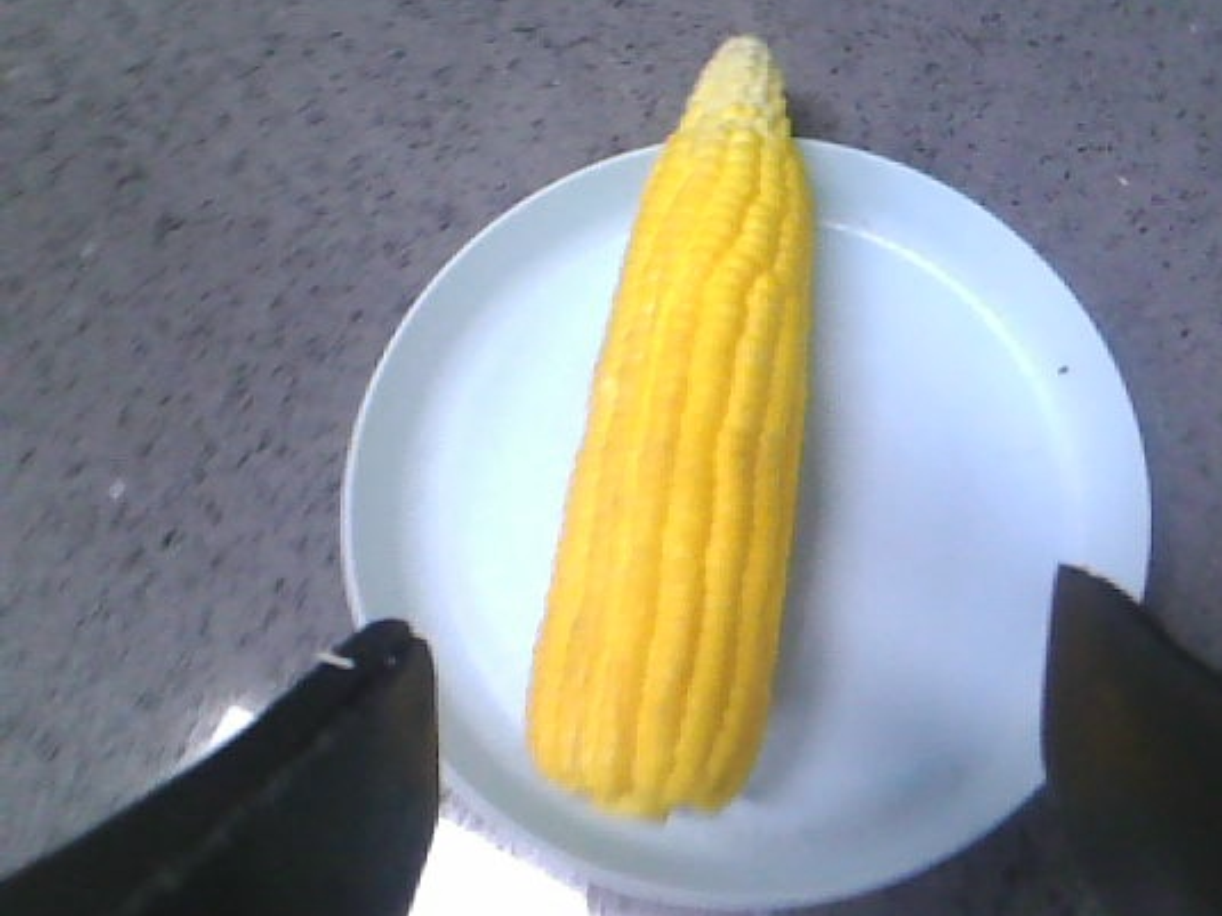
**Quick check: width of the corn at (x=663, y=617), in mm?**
I'd say 45 millimeters.

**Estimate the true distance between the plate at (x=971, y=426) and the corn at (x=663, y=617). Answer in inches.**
Estimated: 3.8 inches.

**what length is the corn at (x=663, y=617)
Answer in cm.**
Roughly 17.4 centimeters.

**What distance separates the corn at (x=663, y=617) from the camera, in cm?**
I'd say 21.8 centimeters.

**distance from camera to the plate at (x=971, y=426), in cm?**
It's 27.1 centimeters away.

